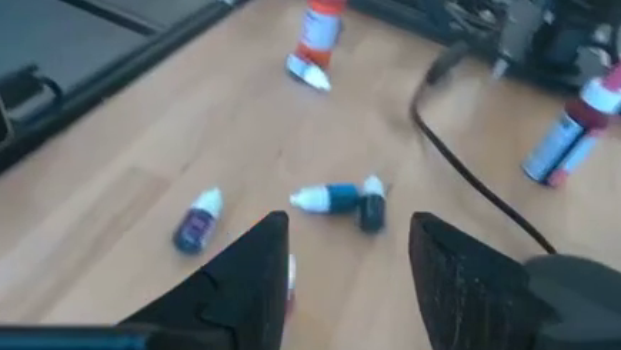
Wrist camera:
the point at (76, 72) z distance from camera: 37.5 centimetres
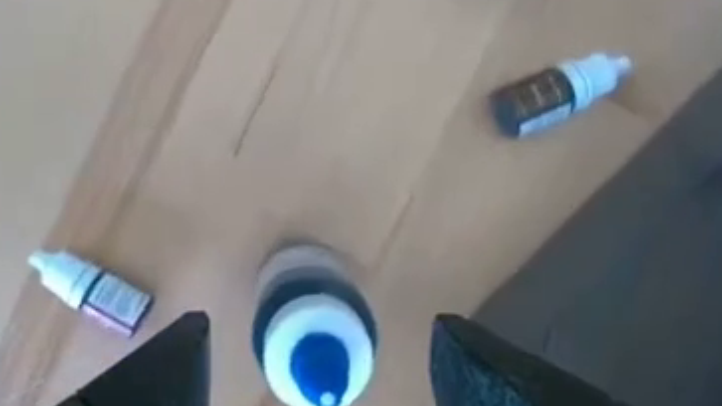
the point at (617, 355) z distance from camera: 27.1 centimetres
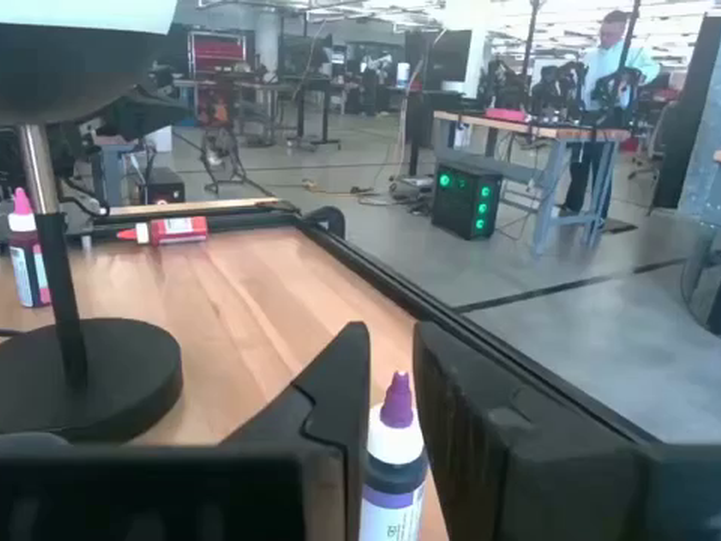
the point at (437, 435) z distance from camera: 8.7 centimetres
